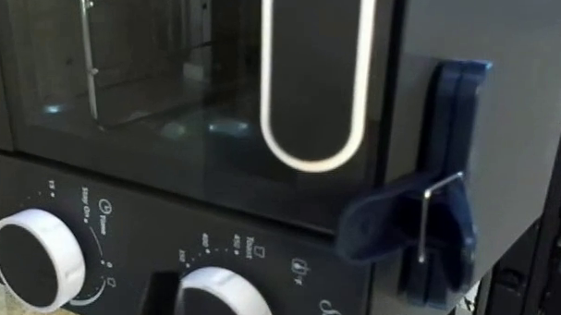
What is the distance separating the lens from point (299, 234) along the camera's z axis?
218mm

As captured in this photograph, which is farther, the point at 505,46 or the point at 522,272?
the point at 522,272

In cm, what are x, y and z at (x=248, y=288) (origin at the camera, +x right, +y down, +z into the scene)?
(-1.1, 4.4, 22.2)

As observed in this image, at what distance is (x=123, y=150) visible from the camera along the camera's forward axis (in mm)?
244

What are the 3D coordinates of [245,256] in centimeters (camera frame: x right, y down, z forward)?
(-1.2, 3.4, 22.7)

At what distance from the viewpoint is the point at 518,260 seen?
167.2 centimetres

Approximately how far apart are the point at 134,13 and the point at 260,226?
9.2cm

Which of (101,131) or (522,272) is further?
(522,272)

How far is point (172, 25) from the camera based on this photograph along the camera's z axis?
0.862 feet

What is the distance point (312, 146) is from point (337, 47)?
2.4cm

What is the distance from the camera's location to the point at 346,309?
216 millimetres

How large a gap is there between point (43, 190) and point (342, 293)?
129mm

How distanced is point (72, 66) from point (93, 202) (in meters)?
0.051

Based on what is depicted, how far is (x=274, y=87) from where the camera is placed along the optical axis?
157 millimetres

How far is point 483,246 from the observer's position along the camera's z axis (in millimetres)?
302

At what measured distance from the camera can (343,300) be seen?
215 mm

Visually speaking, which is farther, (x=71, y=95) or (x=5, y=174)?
(x=5, y=174)
